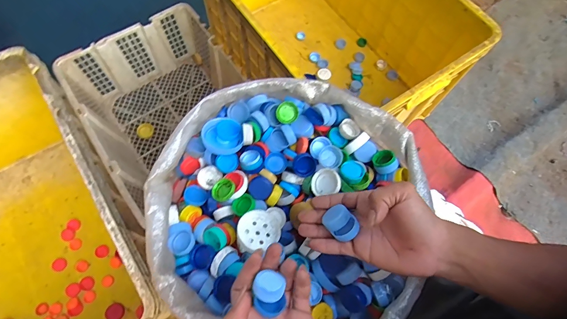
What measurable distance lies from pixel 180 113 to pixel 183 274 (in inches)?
22.99

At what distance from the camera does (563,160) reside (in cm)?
139.5

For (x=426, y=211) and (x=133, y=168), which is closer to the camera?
(x=426, y=211)

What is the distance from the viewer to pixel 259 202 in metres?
0.452

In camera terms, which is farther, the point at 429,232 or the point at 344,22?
the point at 344,22

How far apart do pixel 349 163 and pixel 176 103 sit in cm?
63.7

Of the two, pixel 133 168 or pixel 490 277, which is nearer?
pixel 490 277

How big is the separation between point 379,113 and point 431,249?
0.680 feet

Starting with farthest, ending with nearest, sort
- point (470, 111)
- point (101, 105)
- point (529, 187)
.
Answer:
point (470, 111)
point (529, 187)
point (101, 105)

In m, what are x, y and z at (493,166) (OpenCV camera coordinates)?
(0.878, 0.030, 1.340)

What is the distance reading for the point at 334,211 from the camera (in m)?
0.373

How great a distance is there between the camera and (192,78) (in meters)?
0.956

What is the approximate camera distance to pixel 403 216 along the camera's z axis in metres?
0.319

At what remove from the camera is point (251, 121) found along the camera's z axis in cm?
46.2

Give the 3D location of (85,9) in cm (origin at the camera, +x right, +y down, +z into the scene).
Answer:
(-141.5, -107.1, 236.4)

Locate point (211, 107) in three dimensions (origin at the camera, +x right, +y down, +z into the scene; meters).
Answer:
(-0.104, -0.074, 0.472)

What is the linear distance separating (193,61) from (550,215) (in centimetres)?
149.3

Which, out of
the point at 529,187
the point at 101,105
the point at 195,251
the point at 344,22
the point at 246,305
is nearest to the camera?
the point at 246,305

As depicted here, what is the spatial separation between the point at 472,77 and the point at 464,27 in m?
0.978

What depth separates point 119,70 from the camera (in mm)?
874

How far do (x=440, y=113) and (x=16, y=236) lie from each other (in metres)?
1.594

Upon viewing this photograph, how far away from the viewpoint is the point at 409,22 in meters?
0.837

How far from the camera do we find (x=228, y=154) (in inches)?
17.82
